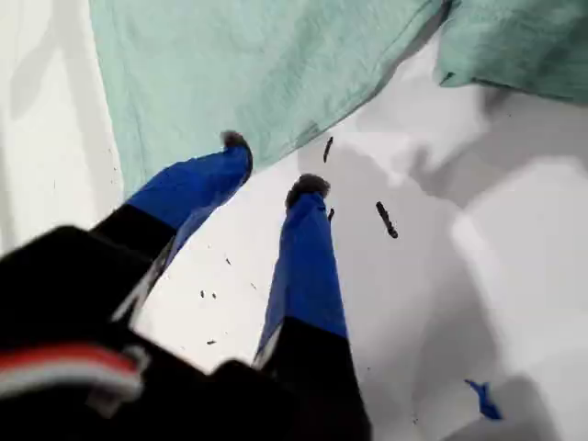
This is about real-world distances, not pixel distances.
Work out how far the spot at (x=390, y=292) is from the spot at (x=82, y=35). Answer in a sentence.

Going straight from the spot at (x=390, y=292) to the spot at (x=82, y=35) covers 0.242 m.

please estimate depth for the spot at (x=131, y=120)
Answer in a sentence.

The distance between the lens and the spot at (x=131, y=120) is 0.255 m.

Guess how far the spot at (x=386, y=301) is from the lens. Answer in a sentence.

The camera sees the spot at (x=386, y=301) at a depth of 0.164 m.

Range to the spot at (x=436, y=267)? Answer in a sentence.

Along the camera's viewing axis, the spot at (x=436, y=267) is 0.151 m out.

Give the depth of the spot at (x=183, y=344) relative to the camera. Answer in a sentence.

The depth of the spot at (x=183, y=344) is 0.242 m.

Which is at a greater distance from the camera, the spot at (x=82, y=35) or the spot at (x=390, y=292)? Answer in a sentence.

Of the spot at (x=82, y=35) and the spot at (x=390, y=292), the one sitting further away is the spot at (x=82, y=35).

